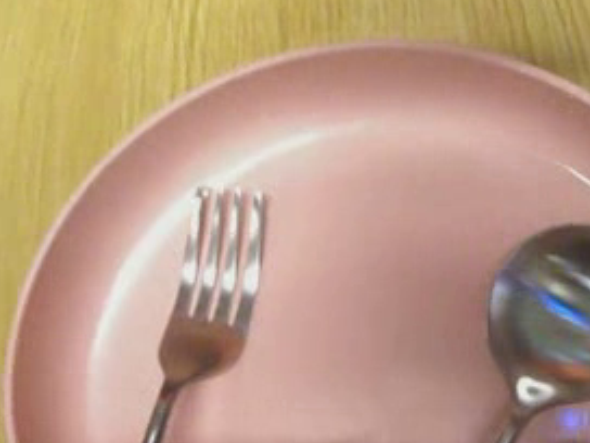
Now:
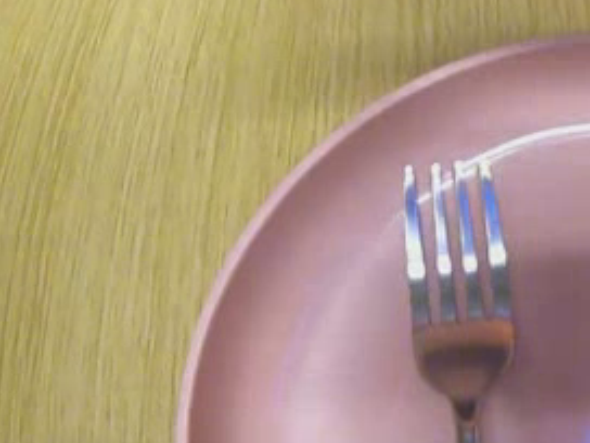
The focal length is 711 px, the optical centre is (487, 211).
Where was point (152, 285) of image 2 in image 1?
[5, 308]
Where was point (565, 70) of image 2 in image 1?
[278, 90]
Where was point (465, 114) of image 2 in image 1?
[213, 134]
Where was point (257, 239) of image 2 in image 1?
[47, 263]
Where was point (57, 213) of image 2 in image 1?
out of view
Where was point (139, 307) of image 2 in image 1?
out of view
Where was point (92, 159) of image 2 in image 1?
out of view
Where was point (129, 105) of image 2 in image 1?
out of view
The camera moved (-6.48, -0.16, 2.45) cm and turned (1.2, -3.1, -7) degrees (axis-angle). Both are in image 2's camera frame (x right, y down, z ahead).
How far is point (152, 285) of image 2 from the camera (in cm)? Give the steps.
Match in image 1: (5, 308)
Lens distortion: too large to triangulate
Depth ≈ 19.4 cm
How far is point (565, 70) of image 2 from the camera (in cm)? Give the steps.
Match in image 1: (278, 90)
Lens distortion: too large to triangulate
Depth ≈ 17.8 cm
